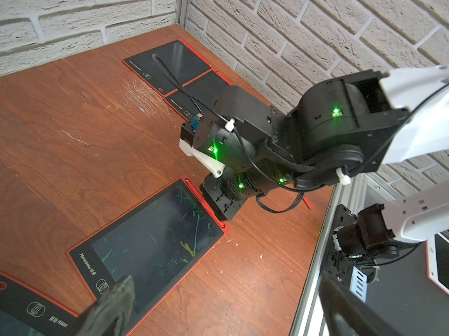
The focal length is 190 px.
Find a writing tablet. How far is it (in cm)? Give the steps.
Pixel: (153, 244)
Endpoints: (123, 213), (177, 283)
Size in the image = sqrt((177 - 123)^2 + (283 - 213)^2) = 88 px
Real size ≈ 14.2 cm
Depth = focal length * real size / size in the image = 190 * 14.2 / 88 = 30.7 cm
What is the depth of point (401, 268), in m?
0.481
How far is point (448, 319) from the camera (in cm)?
46.1
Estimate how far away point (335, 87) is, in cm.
17.3
